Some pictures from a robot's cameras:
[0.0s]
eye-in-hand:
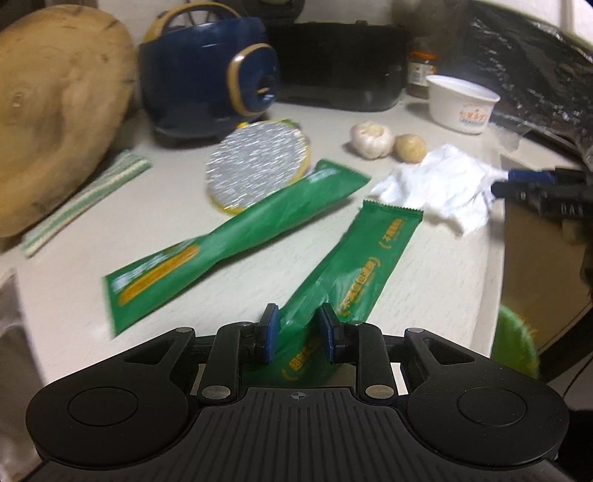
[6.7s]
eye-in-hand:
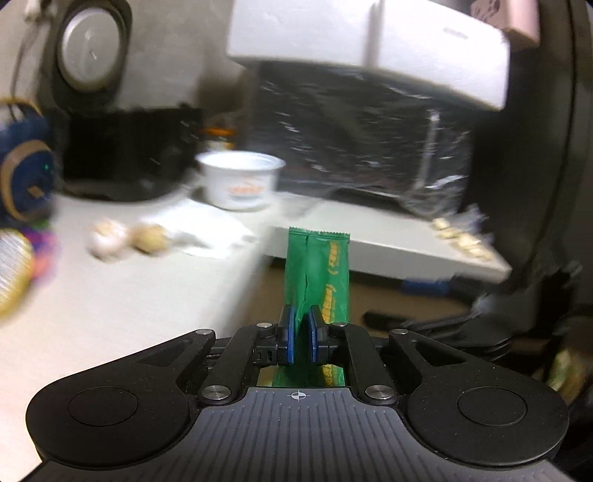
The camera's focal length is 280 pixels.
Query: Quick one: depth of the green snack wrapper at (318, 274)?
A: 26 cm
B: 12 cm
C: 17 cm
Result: C
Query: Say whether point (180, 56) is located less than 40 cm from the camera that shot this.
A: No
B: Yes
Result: A
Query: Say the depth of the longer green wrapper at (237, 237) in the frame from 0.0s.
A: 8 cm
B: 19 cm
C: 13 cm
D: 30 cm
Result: B
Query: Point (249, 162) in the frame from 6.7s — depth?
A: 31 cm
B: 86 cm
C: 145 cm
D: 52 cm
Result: D
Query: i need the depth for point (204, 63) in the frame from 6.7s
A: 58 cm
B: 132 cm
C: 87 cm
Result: A
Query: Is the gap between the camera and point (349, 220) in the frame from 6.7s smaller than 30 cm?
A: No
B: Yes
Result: A
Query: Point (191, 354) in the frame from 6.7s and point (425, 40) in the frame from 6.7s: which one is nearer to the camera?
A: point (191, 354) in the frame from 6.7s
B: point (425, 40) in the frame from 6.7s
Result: A
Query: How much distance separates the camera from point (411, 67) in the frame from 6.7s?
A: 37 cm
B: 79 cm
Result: A
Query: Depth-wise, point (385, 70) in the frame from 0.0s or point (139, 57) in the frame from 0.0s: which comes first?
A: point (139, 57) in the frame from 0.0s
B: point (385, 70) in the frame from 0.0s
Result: A
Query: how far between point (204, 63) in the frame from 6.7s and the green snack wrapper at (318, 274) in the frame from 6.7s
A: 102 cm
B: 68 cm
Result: B
